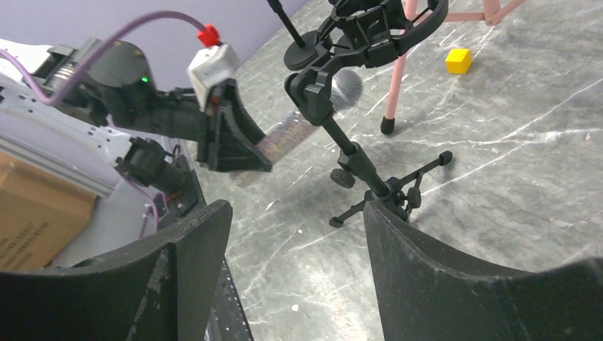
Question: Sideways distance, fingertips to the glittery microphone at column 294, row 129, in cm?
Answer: left: 1.3

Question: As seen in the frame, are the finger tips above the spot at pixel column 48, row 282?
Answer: Yes.

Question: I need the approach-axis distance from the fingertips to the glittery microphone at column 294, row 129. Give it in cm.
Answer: 22.2

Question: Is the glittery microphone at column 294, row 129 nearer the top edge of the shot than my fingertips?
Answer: Yes.

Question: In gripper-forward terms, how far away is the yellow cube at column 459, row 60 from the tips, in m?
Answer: 0.315

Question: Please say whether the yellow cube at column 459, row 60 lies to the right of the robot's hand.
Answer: Yes.

